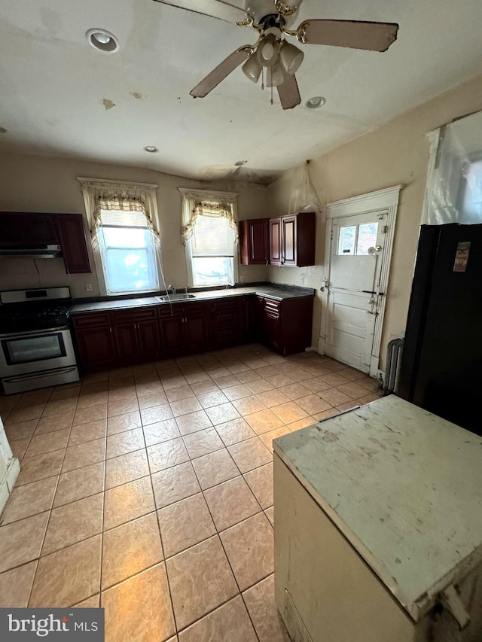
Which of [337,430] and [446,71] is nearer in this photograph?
[337,430]

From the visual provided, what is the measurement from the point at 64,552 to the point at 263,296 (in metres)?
3.41

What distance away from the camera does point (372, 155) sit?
2789mm

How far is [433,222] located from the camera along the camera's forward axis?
2.28 metres

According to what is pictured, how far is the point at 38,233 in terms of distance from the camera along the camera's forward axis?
10.4 ft

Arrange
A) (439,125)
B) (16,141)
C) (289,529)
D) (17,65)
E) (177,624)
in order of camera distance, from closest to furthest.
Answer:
(289,529) → (177,624) → (17,65) → (439,125) → (16,141)

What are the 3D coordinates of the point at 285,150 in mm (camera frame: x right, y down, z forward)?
(562, -2143, 3262)

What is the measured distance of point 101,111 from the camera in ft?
7.50

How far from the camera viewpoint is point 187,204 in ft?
13.4

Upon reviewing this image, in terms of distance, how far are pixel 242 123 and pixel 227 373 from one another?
2796 millimetres

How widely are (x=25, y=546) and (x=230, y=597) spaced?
118cm

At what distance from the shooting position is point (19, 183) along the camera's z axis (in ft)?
10.6

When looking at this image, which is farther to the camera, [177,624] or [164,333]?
[164,333]

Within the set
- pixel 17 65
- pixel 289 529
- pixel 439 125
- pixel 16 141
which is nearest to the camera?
pixel 289 529

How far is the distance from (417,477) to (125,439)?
223 centimetres

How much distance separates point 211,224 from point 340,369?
3046 millimetres

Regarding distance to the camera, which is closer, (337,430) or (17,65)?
(337,430)

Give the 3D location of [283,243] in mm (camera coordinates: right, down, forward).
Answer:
(630, -1148, 3852)

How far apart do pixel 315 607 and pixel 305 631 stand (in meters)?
0.21

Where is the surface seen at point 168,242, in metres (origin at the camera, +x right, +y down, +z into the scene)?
(-1.15, -1.24, 4.12)

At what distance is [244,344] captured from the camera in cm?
443

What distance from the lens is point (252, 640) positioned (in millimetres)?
1090

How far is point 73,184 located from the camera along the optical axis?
3453mm
